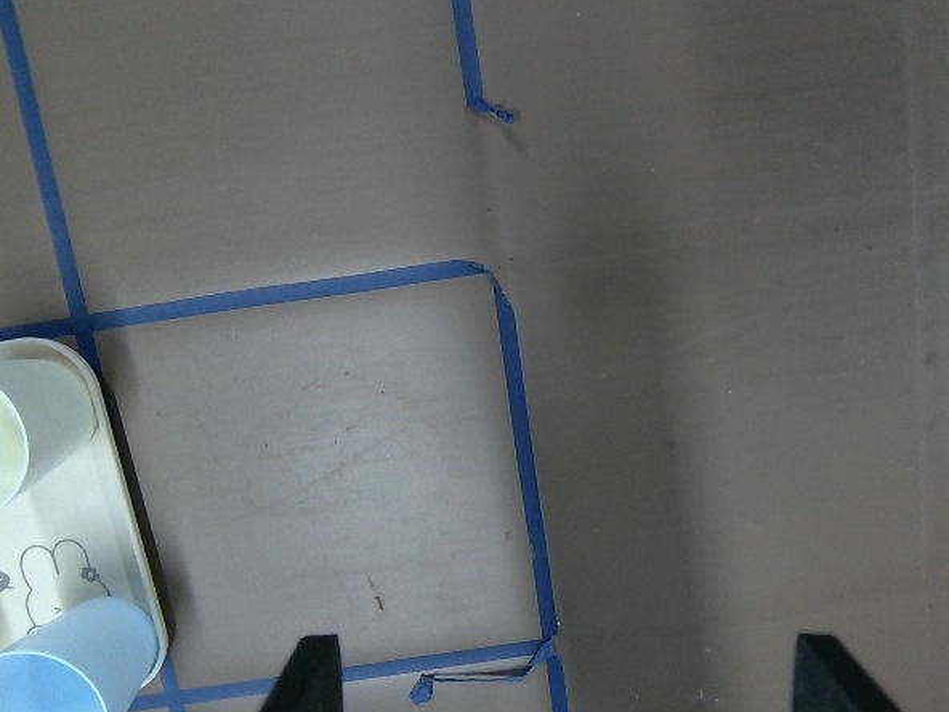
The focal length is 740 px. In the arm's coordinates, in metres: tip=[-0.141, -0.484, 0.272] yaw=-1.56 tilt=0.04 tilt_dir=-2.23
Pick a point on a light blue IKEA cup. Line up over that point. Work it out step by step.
Light blue IKEA cup: pixel (48, 677)
Going straight down, the gripper lands at: (527, 416)
Error right in the image ~ -0.283 m
Error up in the image ~ -0.144 m
Image right, in the arm's axes = (cos(yaw), sin(yaw)) = (cos(-1.56), sin(-1.56)) = (0.011, -1.000)
Image up, in the arm's axes = (-sin(yaw), cos(yaw)) = (1.000, 0.011)
Move = error right * image right + error up * image up = -0.283 * (0.011, -1.000) + (-0.144) * (1.000, 0.011) = (-0.147, 0.281) m
Target = tip + move = (-0.141, -0.484) + (-0.147, 0.281) = (-0.288, -0.203) m
Distance to move = sqrt((-0.147)**2 + 0.281**2) = 0.317 m
Lined up before the move (within 0.02 m)? 0.317 >= 0.02, so no
